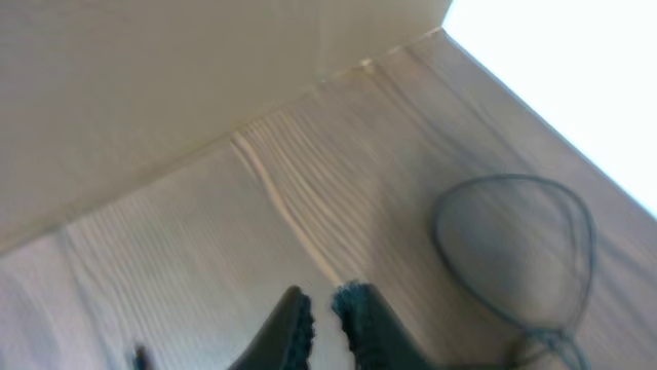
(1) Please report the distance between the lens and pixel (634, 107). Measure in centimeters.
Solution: 34.9 cm.
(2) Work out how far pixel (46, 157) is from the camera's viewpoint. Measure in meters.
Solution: 0.269 m.
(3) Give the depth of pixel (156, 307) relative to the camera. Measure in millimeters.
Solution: 293 mm.
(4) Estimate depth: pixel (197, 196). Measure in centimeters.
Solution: 34.2 cm.
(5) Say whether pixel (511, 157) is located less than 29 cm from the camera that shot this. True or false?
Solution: False.
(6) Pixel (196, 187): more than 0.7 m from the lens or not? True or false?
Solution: False.
